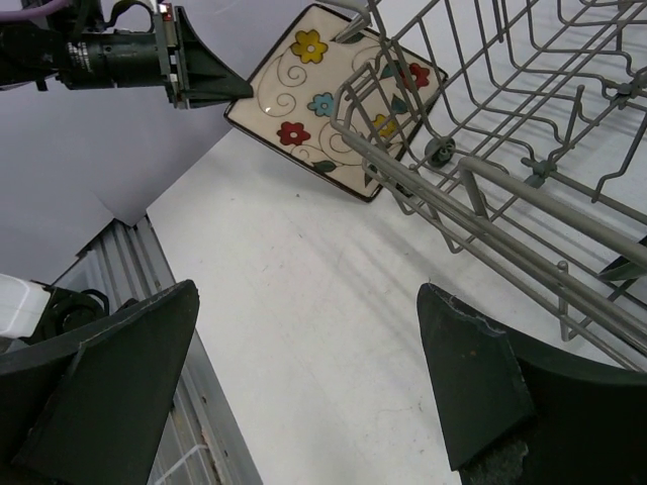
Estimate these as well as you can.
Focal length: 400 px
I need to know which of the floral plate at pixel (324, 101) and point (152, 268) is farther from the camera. Point (152, 268)
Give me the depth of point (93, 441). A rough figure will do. Approximately 8 centimeters
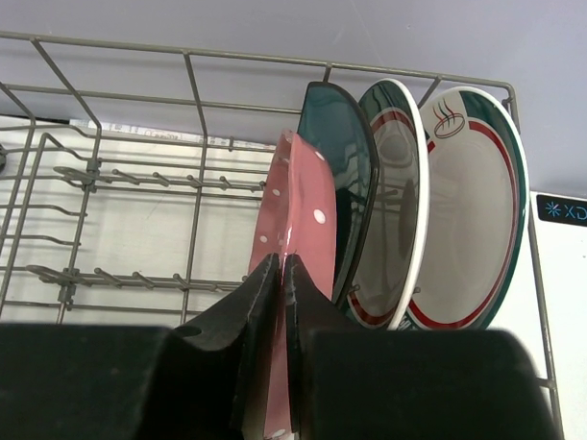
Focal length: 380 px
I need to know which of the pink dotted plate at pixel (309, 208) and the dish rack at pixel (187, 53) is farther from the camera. The dish rack
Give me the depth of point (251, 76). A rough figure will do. Approximately 32 centimeters
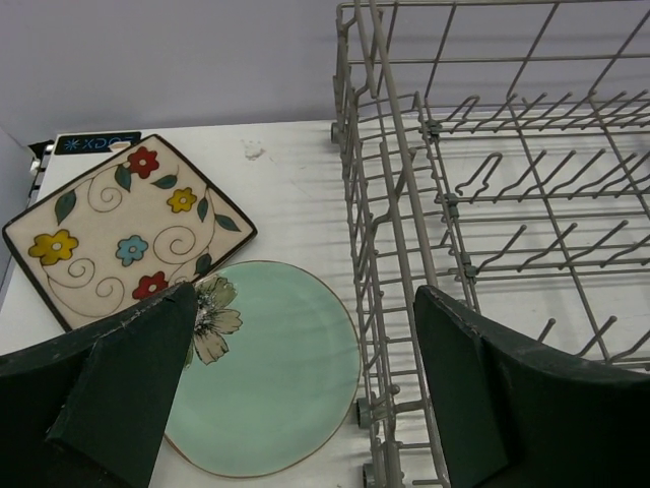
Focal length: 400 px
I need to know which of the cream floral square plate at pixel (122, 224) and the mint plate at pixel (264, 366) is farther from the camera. The cream floral square plate
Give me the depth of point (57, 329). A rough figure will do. Approximately 41 centimeters
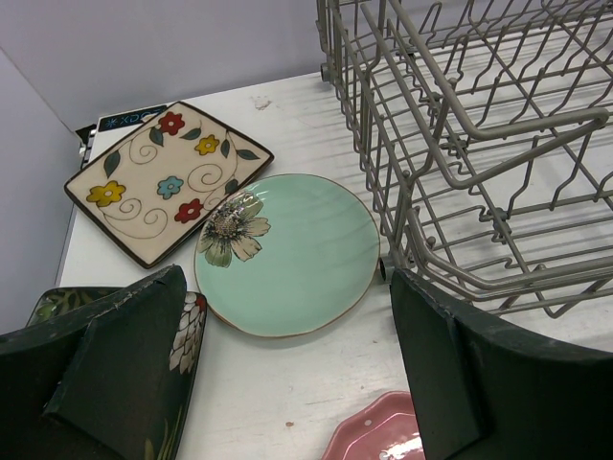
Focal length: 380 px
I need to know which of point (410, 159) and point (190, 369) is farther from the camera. Point (410, 159)
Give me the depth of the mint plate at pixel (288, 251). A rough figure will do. Approximately 41 centimeters
